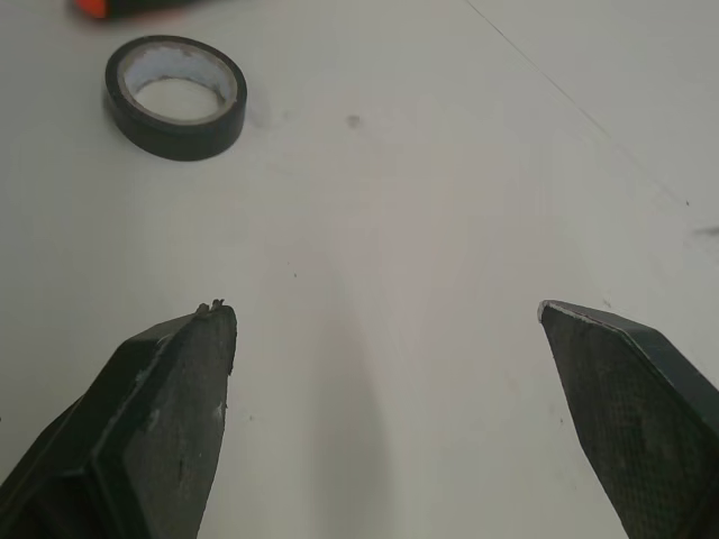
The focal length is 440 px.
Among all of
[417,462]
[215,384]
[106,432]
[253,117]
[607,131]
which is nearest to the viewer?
[106,432]

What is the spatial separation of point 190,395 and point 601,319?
7.3 centimetres

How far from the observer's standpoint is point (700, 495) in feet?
0.184

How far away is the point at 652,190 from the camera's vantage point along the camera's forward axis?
0.248 m

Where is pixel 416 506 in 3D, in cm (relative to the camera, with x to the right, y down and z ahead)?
(1.8, 7.3, 13.5)

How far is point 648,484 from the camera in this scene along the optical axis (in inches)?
2.53

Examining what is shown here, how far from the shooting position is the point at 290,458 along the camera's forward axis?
0.130 m

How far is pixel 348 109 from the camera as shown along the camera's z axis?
0.662 feet

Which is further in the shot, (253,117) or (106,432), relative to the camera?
(253,117)

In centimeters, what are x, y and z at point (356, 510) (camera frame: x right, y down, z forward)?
(-0.1, 7.1, 12.9)

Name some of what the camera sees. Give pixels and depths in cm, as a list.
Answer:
- tape roll [175, 98]: 17.3 cm

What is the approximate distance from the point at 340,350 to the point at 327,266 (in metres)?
0.032

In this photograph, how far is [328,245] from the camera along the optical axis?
0.548 feet

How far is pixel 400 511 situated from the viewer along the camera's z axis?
13.3 centimetres

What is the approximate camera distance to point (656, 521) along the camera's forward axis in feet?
0.206

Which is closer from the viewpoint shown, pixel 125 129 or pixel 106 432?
pixel 106 432

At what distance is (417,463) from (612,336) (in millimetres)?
88
